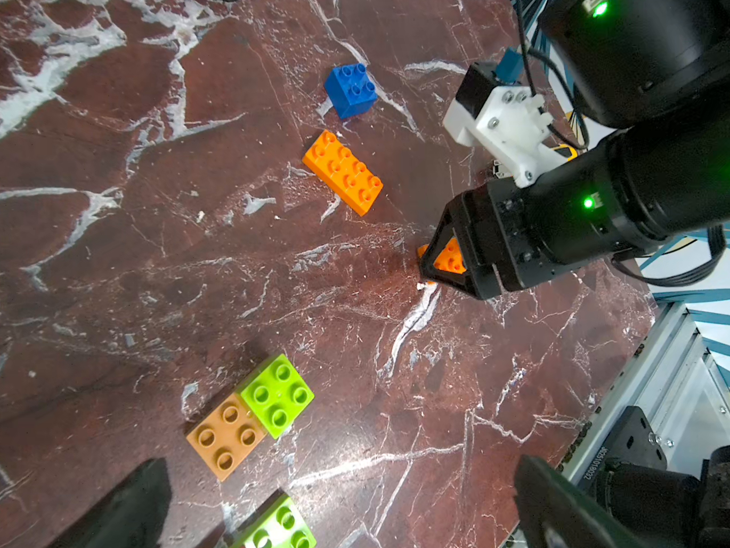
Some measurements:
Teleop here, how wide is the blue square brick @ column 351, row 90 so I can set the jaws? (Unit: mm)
Something like 37 millimetres.
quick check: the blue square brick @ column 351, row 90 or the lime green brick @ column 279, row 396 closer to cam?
The lime green brick sits closer.
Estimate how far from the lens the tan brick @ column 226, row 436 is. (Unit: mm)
Looks like 205 millimetres.
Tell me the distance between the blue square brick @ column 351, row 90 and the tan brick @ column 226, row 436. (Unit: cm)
Estimated: 25.2 centimetres.
